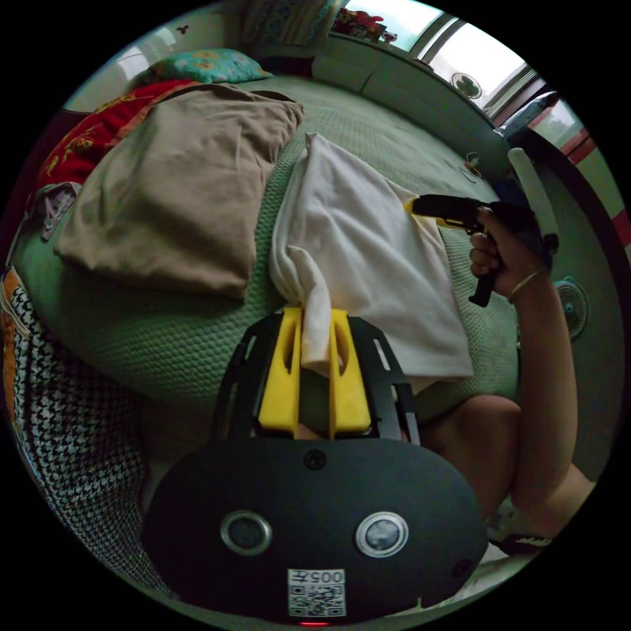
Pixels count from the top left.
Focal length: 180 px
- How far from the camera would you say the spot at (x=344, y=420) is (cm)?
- approximately 6.3 cm
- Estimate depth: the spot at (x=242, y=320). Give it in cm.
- approximately 16.7 cm
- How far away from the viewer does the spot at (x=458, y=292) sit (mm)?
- approximately 262 mm
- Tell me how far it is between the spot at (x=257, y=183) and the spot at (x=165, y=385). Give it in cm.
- approximately 23.6 cm
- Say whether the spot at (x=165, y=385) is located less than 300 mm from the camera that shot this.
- yep
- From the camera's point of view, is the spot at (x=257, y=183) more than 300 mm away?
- nope
